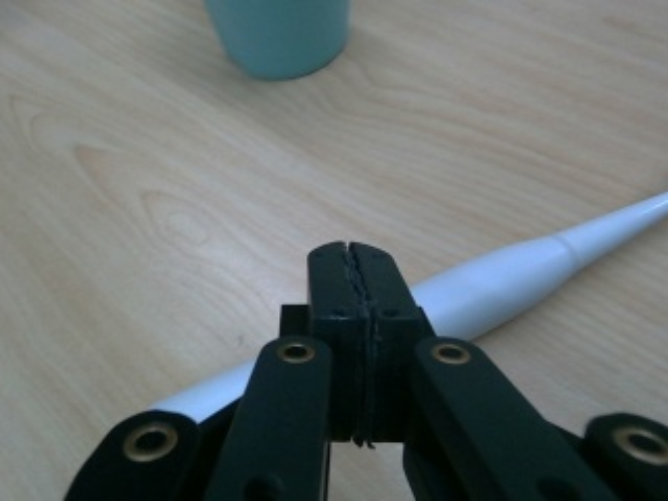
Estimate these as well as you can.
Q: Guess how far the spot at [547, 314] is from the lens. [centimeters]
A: 16.6
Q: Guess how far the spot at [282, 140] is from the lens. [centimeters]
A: 22.0
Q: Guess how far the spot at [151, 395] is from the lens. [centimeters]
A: 16.0
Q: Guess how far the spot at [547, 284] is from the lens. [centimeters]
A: 16.2
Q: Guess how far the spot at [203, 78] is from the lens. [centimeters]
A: 24.9
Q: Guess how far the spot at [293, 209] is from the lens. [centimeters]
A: 19.8
